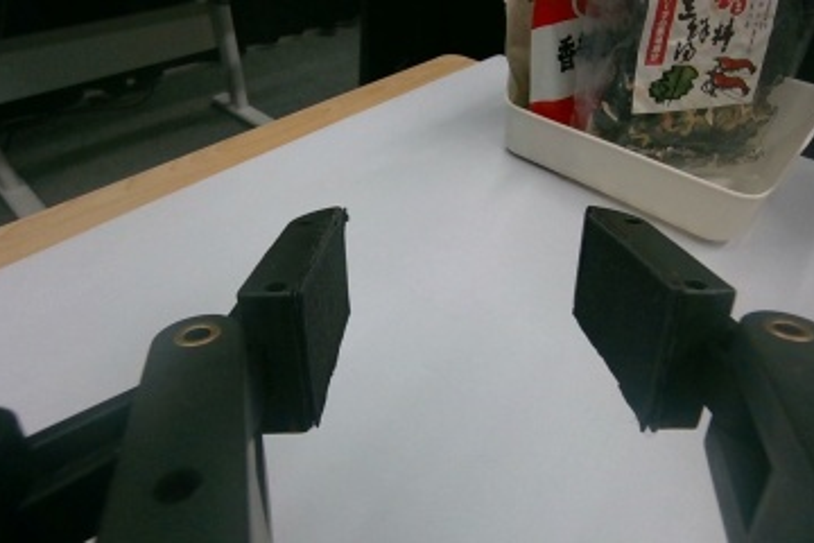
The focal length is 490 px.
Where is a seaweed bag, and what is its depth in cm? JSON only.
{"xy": [686, 62], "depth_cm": 36.2}
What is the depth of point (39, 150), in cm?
158.4
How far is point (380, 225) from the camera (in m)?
0.372
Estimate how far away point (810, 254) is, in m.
0.384
